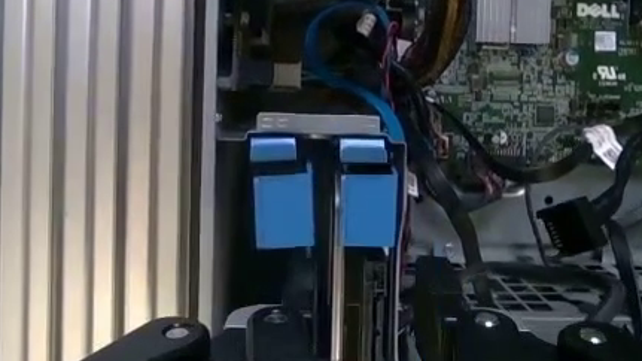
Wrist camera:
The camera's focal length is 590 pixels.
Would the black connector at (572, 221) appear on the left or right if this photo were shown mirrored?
left

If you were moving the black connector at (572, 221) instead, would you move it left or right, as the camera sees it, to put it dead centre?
left

